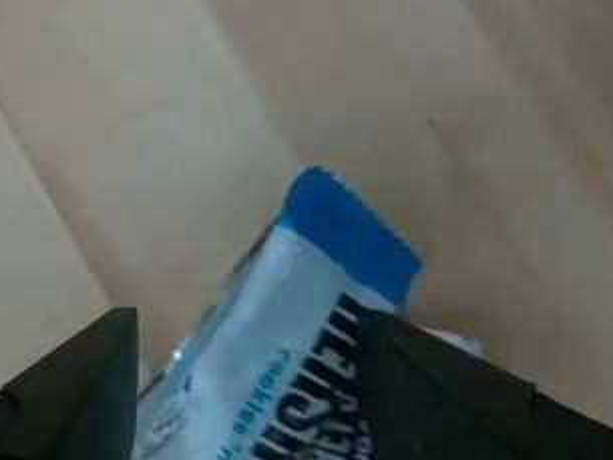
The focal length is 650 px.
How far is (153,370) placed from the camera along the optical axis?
12.6cm

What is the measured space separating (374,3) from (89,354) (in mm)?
91

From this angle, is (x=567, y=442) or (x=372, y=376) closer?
(x=567, y=442)

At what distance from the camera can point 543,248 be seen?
0.452 ft

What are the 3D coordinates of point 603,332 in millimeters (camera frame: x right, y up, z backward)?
(57, -20, -139)

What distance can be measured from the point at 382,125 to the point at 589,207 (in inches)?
1.72

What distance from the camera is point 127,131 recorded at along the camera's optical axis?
126mm

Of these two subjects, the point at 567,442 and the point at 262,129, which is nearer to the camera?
the point at 567,442

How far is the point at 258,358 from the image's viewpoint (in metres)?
0.11

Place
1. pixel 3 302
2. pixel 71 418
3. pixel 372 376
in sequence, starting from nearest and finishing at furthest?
pixel 71 418 < pixel 372 376 < pixel 3 302

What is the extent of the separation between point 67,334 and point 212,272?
0.03m

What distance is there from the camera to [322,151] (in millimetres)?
132

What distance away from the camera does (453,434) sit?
7.9 cm

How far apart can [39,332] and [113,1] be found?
0.07 m

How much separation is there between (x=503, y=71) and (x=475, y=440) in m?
0.09

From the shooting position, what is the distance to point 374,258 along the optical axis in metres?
0.12

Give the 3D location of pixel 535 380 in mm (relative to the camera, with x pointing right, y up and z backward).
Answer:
(44, -29, -137)

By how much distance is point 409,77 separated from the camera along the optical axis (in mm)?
134

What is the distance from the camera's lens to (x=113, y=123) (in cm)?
12.6

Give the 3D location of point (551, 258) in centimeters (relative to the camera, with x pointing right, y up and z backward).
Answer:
(4.7, -0.5, -13.8)

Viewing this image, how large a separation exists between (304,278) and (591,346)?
6.3 centimetres

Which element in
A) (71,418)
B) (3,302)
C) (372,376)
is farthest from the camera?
(3,302)

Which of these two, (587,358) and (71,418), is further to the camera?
(587,358)
